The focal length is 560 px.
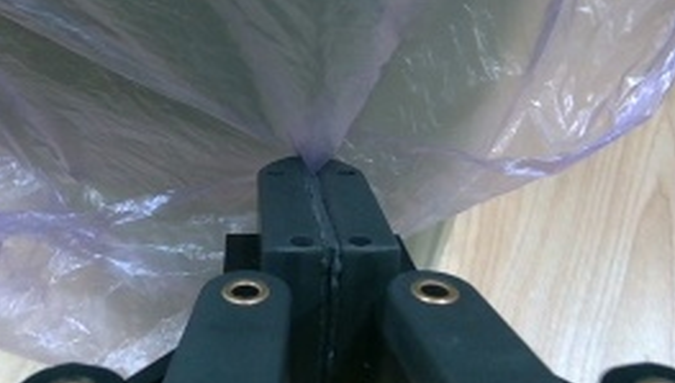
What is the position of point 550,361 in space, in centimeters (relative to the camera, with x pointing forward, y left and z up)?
(20.9, -7.5, -6.1)

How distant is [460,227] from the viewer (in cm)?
25.1

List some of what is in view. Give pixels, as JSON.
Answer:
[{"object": "plastic bag", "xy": [232, 57]}]

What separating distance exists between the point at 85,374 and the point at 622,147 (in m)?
0.276

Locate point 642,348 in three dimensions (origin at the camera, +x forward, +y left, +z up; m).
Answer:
(0.211, -0.107, -0.056)

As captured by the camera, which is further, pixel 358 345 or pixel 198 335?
pixel 358 345

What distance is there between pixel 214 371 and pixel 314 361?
1.22 inches

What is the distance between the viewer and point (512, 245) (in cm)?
24.5

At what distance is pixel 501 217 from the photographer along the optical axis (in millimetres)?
255

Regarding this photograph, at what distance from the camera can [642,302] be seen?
8.85 inches

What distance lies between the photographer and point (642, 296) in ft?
0.743

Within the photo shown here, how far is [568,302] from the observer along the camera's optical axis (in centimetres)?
22.5

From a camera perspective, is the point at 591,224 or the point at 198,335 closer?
the point at 198,335

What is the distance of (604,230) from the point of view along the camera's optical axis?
0.248 metres

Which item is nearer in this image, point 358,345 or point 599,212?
point 358,345

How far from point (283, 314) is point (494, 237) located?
19.1cm

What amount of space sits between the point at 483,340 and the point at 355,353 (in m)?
0.026

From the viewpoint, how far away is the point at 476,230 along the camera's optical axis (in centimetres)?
25.0
